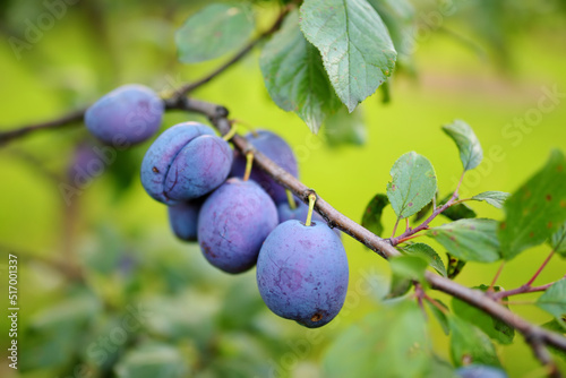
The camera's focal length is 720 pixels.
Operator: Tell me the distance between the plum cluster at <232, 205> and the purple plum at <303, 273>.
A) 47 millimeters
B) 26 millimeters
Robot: A) 47 millimeters
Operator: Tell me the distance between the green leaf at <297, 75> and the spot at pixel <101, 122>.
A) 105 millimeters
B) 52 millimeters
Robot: A) 105 millimeters
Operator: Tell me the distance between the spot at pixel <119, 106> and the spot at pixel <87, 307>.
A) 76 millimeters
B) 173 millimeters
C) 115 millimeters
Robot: B) 173 millimeters
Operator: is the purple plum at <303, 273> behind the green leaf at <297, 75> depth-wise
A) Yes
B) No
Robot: B) No
